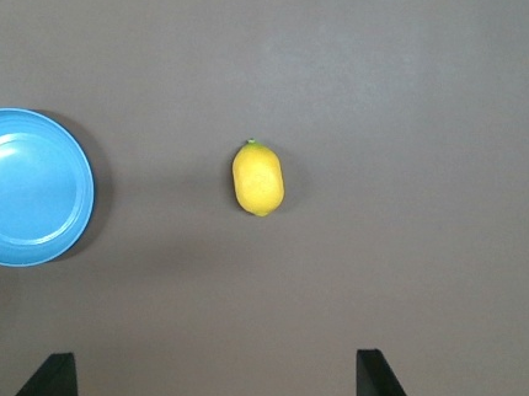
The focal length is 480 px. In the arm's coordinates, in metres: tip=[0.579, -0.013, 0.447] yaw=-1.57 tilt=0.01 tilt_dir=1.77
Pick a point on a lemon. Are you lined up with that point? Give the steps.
Lemon: at (258, 181)
Going straight down, the gripper lands at: (239, 194)
Error right in the picture ≈ 0.022 m
Error up in the picture ≈ 0.016 m
Picture right, in the arm's axes = (cos(yaw), sin(yaw)) = (cos(-1.57), sin(-1.57)) = (0.001, -1.000)
Picture up, in the arm's axes = (-sin(yaw), cos(yaw)) = (1.000, 0.001)
Move = error right · picture right + error up · picture up = 0.022 · (0.001, -1.000) + 0.016 · (1.000, 0.001) = (0.016, -0.022) m
New position = tip + move = (0.579, -0.013) + (0.016, -0.022) = (0.595, -0.035) m
Distance to move = √(0.016² + (-0.022)²) = 0.027 m
Lined up (within 0.02 m)? 0.027 ≥ 0.02, so no
